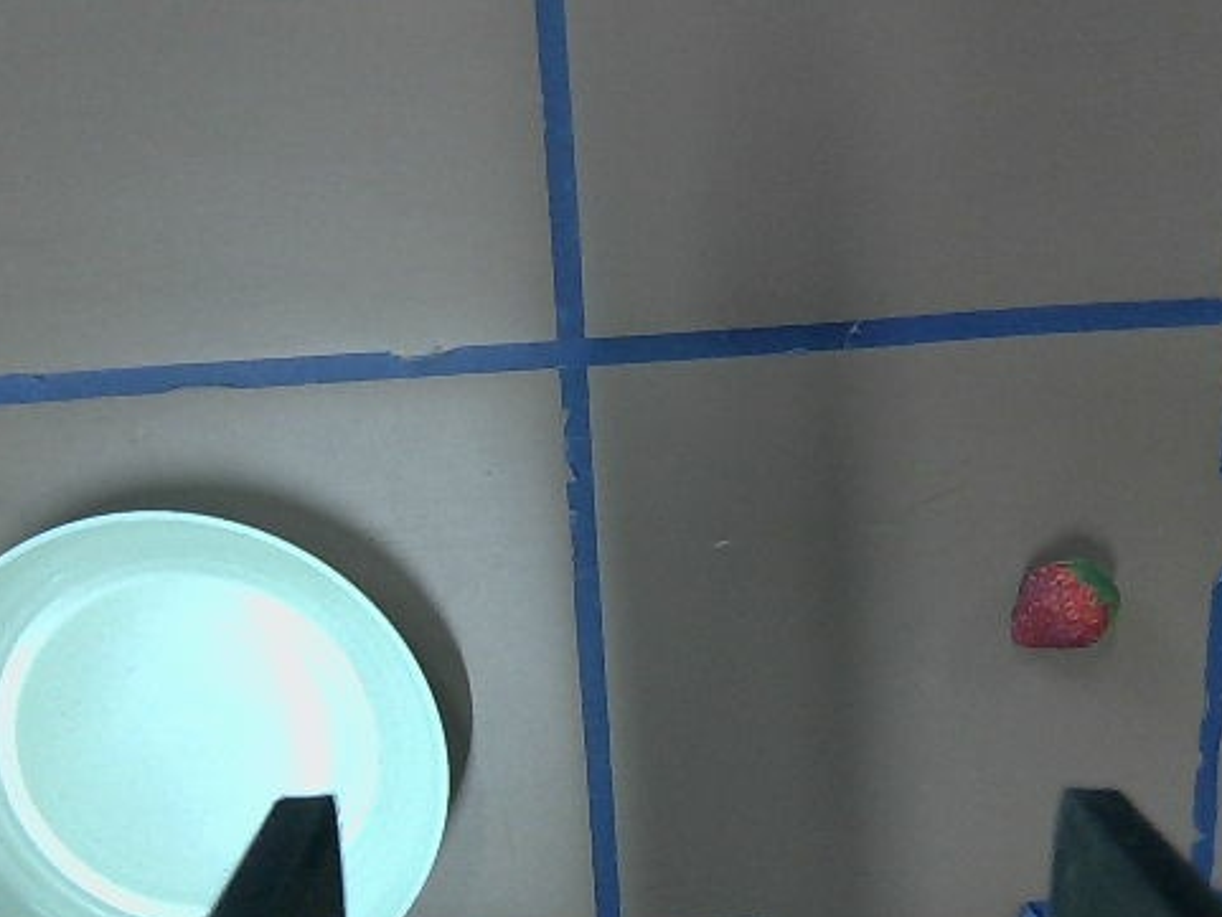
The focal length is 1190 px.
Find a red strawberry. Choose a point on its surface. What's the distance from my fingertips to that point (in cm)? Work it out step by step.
Where the fingertips would meet: at (695, 825), depth ~ 15.9 cm
Red strawberry: at (1065, 605), depth ~ 41.5 cm
Ahead = object depth - fingertip depth = 41.5 - 15.9 = 25.6 cm
Right of the fingertips ~ 14.8 cm
Down from the fingertips ~ -1.5 cm
Straight-line distance = sqrt(ahead**2 + right**2 + down**2) = sqrt(25.6**2 + 14.8**2 + (-1.5)**2) = 29.6 cm
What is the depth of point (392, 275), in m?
0.409
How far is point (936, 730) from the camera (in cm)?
45.6
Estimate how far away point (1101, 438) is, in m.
0.427
